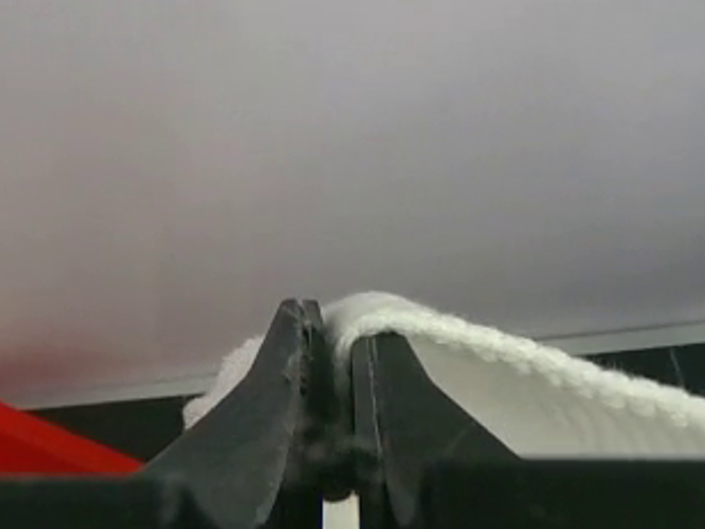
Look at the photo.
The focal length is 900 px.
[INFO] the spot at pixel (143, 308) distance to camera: 489 millimetres
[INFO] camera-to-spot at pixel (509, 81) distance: 376 millimetres
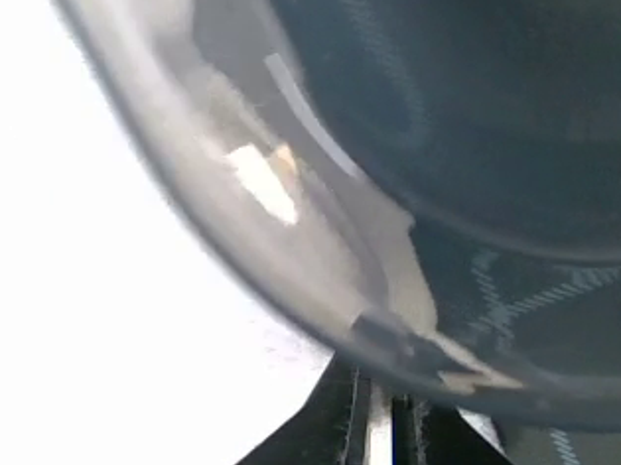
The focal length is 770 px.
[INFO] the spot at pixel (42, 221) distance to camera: 195 millimetres
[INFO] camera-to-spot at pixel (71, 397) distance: 208 millimetres
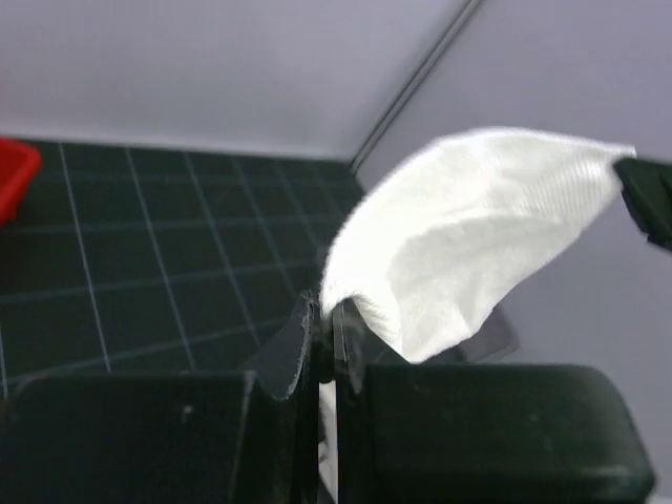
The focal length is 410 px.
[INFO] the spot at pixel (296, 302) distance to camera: 734 millimetres
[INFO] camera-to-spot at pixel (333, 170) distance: 1036 millimetres
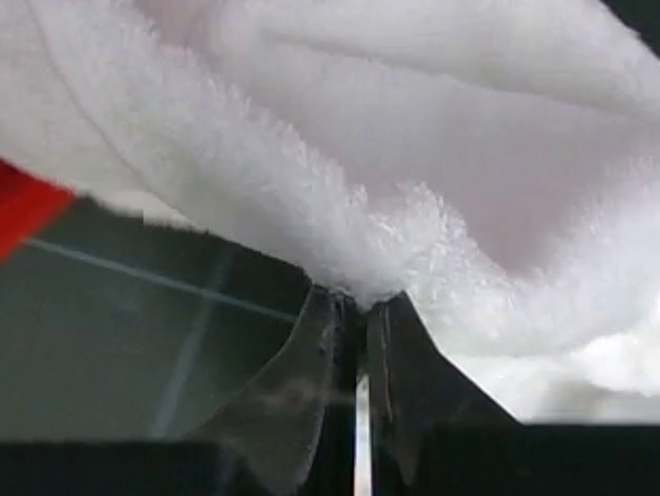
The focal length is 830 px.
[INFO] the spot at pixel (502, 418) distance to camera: 84 millimetres
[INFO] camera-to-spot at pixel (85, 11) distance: 145 millimetres
